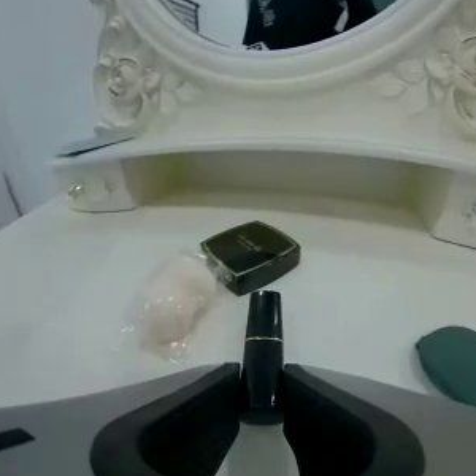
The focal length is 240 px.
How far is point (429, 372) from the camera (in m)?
0.110
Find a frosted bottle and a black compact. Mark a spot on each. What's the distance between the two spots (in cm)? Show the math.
Frosted bottle: at (264, 332), depth ≈ 12.2 cm
Black compact: at (251, 256), depth ≈ 18.4 cm
Gap in the image plane ≈ 3.9 cm
Depth gap = 18.4 − 12.2 = 6.2 cm
Distance = √(gap in the image plane² + depth gap²) = √(3.9² + 6.2²) = 7.3 cm
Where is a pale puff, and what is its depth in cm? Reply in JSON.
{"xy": [173, 303], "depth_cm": 13.3}
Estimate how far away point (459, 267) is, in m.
0.187
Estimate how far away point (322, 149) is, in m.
0.206
